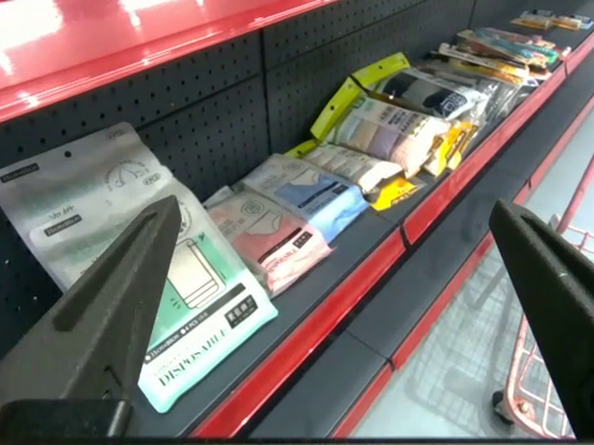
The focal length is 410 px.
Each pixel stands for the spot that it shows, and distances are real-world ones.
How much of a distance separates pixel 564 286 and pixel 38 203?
1.765ft

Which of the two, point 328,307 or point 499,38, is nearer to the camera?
point 328,307

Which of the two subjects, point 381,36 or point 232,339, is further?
point 381,36

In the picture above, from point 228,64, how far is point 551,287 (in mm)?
629

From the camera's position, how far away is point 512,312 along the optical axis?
43.34 inches

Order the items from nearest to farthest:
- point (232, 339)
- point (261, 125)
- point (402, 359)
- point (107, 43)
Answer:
point (107, 43) < point (232, 339) < point (261, 125) < point (402, 359)

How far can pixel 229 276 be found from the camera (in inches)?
19.61

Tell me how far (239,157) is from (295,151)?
0.117 m

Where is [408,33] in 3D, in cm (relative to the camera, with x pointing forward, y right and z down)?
(97.0, 26.9, -45.0)

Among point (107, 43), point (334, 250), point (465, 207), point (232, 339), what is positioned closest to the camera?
point (107, 43)

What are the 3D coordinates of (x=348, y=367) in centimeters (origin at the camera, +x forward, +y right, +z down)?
(87.6, 11.3, 31.6)

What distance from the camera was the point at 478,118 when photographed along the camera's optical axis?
0.773m

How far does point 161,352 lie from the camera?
1.445 feet

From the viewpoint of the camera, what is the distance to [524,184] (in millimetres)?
1299

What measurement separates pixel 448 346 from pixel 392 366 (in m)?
0.209

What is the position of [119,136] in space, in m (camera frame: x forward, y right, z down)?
(0.541, -0.231, -0.112)

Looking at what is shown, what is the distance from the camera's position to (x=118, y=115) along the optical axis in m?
0.547

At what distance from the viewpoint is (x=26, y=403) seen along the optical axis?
6.6 centimetres

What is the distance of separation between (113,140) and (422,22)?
0.806 meters

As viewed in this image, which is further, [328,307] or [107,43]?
[328,307]

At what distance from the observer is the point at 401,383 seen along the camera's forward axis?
95.6cm

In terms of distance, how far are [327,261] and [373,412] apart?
0.511 m

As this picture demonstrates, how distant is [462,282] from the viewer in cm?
107.4
